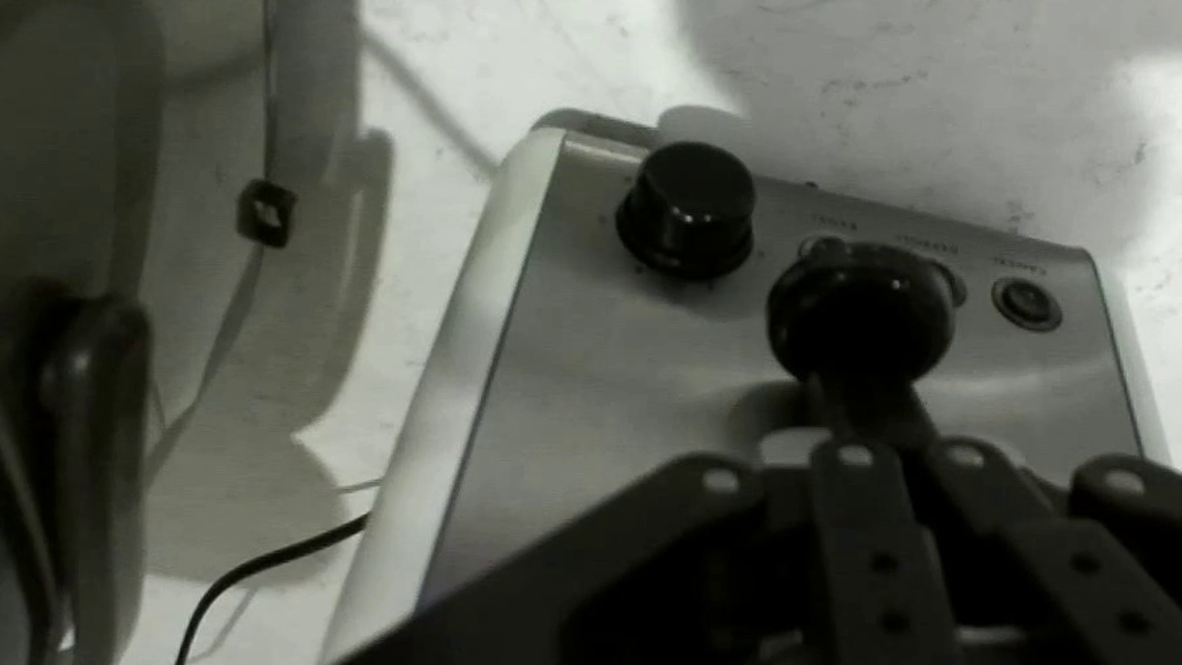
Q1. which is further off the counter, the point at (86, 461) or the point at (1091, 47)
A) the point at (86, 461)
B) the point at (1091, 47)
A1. A)

